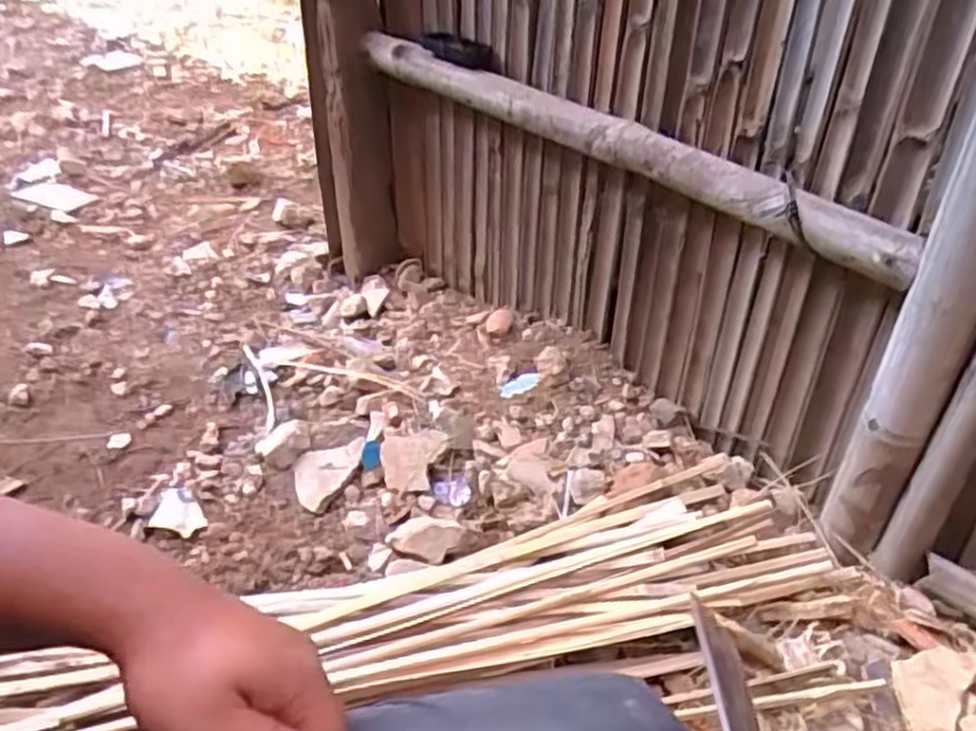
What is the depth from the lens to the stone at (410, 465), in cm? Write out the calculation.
Edge pixels: (380, 447), (448, 447)
True size parallel to the image plane ≈ 9.0 cm
Apparent size = 448 − 380 = 68 px
Focal length ≈ 760 px
Distance = focal length × true size ÷ apparent size = 760 × 9.0 ÷ 68 = 100.6 cm
